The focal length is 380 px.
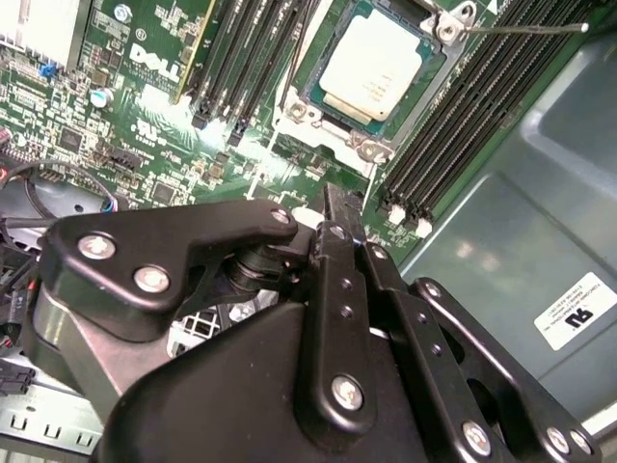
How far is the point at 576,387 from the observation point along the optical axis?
0.133m

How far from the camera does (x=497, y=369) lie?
98 mm

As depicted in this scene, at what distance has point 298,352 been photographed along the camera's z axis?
7.5cm

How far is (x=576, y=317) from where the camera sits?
0.470 feet

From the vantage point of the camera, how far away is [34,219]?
0.731 ft

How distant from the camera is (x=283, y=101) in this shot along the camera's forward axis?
0.664 feet

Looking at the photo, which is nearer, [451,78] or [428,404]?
[428,404]

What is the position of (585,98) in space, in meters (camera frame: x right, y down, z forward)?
(0.139, -0.065, 0.188)

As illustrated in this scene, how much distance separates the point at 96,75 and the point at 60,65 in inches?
0.65

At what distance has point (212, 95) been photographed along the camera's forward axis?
0.662ft

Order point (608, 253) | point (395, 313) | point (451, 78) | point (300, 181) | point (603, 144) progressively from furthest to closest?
point (300, 181) > point (451, 78) > point (603, 144) > point (608, 253) > point (395, 313)

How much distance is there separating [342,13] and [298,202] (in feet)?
0.352

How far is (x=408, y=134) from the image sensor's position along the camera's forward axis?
0.718 ft

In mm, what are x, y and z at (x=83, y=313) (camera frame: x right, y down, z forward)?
(-40, 15, 67)

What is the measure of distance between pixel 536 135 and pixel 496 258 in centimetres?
7.3

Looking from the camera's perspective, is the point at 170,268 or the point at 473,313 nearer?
the point at 170,268

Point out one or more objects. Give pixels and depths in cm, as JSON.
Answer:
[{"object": "thin metal rod", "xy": [524, 30], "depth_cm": 14.9}, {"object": "cpu", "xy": [376, 68], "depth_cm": 19.3}]

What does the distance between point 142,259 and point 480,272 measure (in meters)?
0.177
